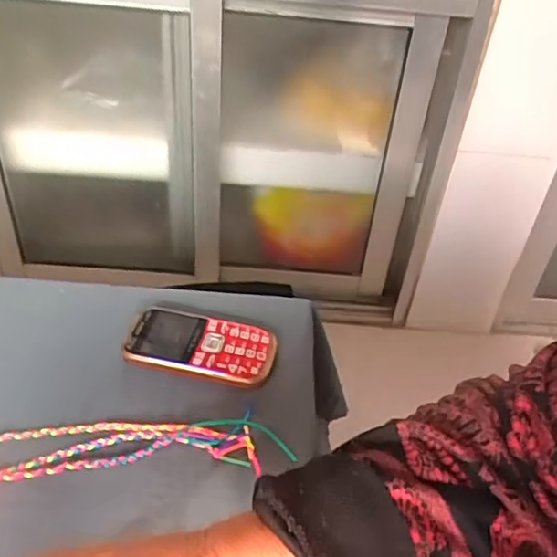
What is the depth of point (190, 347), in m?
0.51
